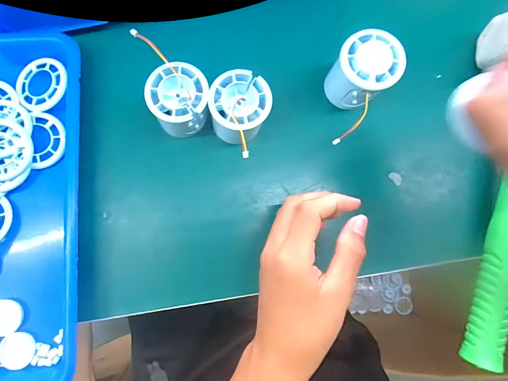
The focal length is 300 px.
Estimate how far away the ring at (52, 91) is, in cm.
30.6
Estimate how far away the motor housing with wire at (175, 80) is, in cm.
28.8
